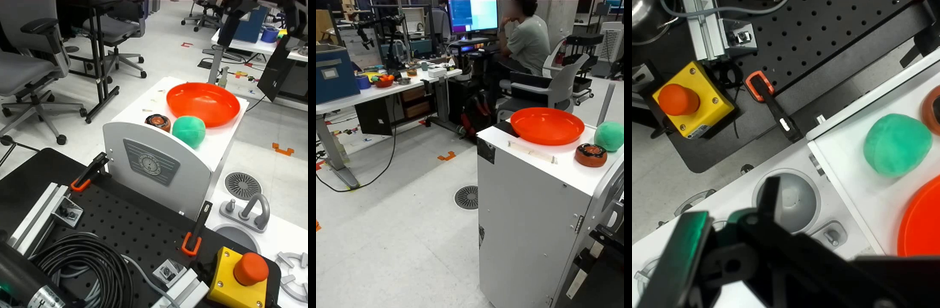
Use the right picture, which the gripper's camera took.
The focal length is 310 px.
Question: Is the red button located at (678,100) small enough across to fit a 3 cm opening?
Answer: no

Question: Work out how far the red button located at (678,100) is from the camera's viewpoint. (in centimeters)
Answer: 36.7 cm

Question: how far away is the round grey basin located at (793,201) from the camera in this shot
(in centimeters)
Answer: 77.7 cm

